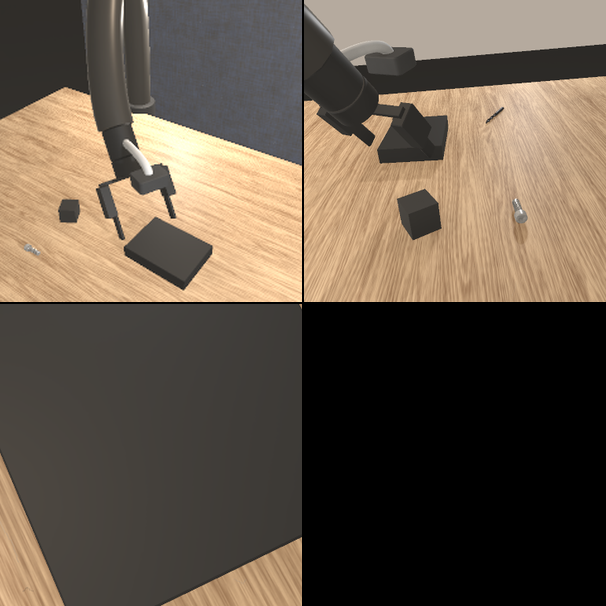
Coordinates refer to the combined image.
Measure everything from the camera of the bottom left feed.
* **distance camera to the spot at (53, 444) (centimetres):** 10.7
* **the box near (157, 422) depth (centimetres):** 10.6
* **distance the spot at (196, 504) to the box near (157, 422) (centimetres):** 2.4
* **the spot at (114, 390) z distance from camera (centimetres):** 10.8
* **distance camera to the spot at (244, 499) (centimetres):** 10.0
* **depth reading for the spot at (43, 402) (centimetres):** 11.0
* **depth reading for the spot at (196, 504) (centimetres):** 10.1
